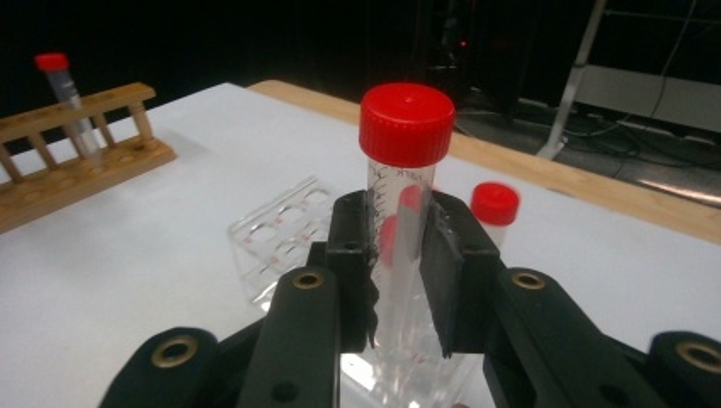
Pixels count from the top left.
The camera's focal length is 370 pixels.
Question: What's the grasp width for the red cap? In centimeters, please.
Answer: Side to side, the width of the red cap is about 1.7 centimeters.

Question: The wooden rack or the red cap, farther from camera?
Answer: Between the wooden rack and the red cap, the one lying at greater depth is the wooden rack.

Question: How far do you reckon the wooden rack at (x=80, y=162) is from the red cap at (x=405, y=124)? In centimeters, please.
Answer: The distance of the wooden rack from the red cap is about 47.1 centimeters.

